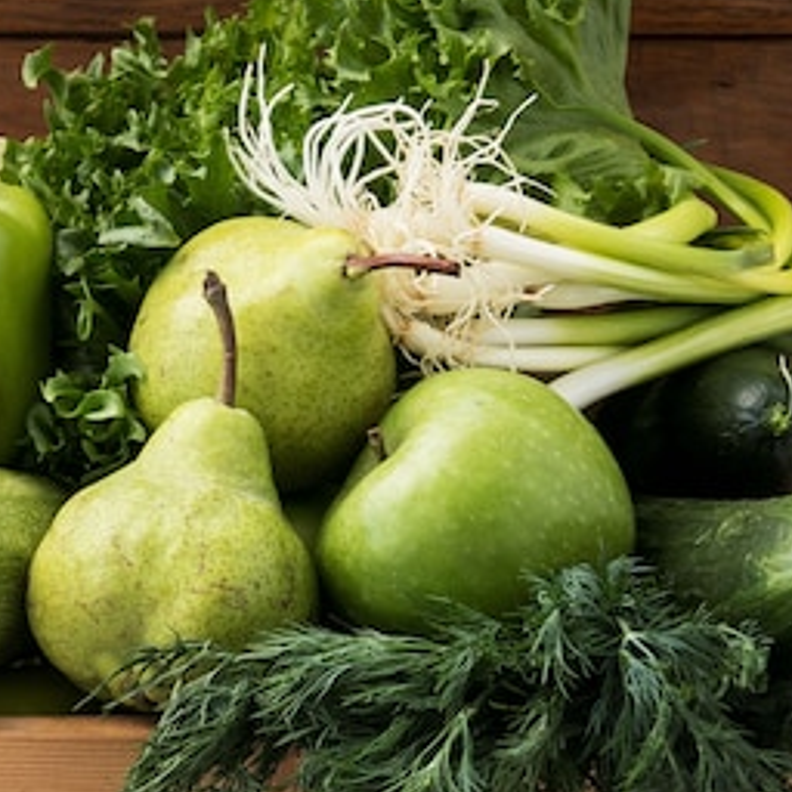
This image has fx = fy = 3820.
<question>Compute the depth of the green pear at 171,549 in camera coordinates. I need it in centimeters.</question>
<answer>102 centimeters</answer>
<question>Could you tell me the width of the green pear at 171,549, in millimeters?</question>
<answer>84 millimeters</answer>
